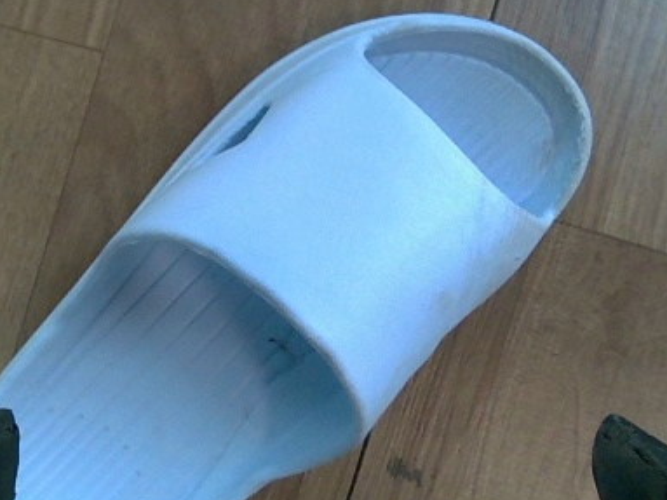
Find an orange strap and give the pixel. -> Not in this picture.
